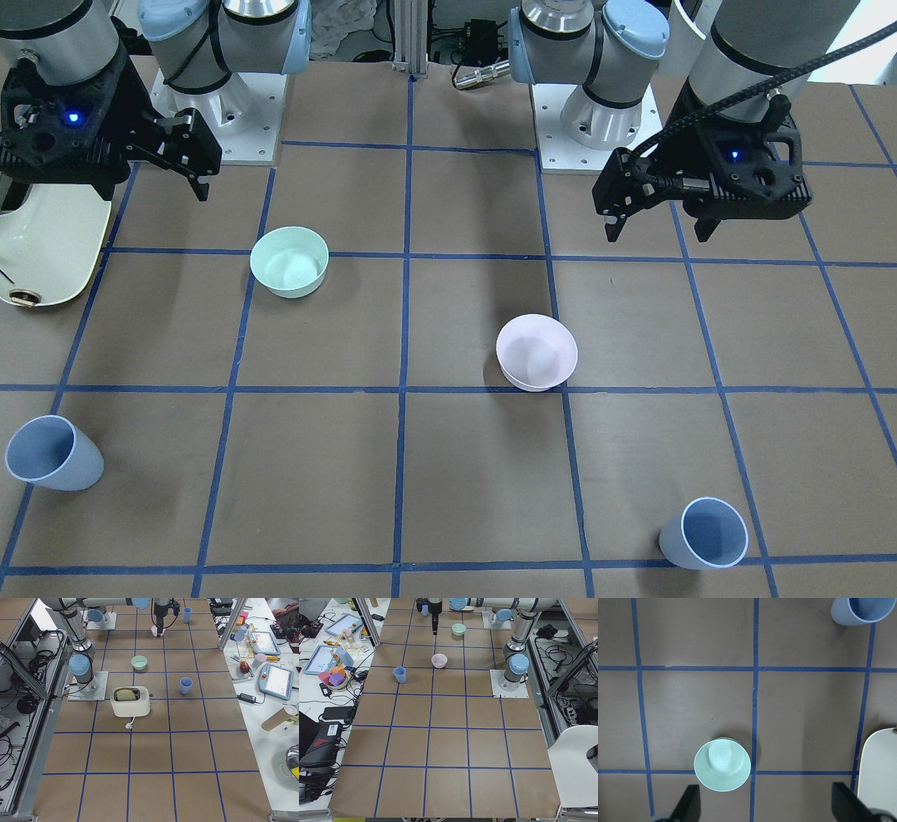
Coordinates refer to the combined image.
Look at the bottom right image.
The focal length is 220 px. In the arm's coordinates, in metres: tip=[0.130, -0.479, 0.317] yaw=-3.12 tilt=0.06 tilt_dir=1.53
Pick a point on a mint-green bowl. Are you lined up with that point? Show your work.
Mint-green bowl: at (721, 765)
Spot straight below the gripper: (755, 714)
Gap right in the picture ≈ -0.078 m
Gap up in the picture ≈ -0.121 m
Picture right, in the arm's axes = (cos(yaw), sin(yaw)) = (cos(-3.12), sin(-3.12)) = (-1.000, -0.022)
Picture up, in the arm's axes = (-sin(yaw), cos(yaw)) = (0.022, -1.000)
Move = gap right · picture right + gap up · picture up = -0.078 · (-1.000, -0.022) + (-0.121) · (0.022, -1.000) = (0.075, 0.123) m
New position = tip + move = (0.130, -0.479) + (0.075, 0.123) = (0.205, -0.356) m
Length of the move = √(0.075² + 0.123²) = 0.144 m
Lined up (within 0.02 m)? 0.144 ≥ 0.02, so no
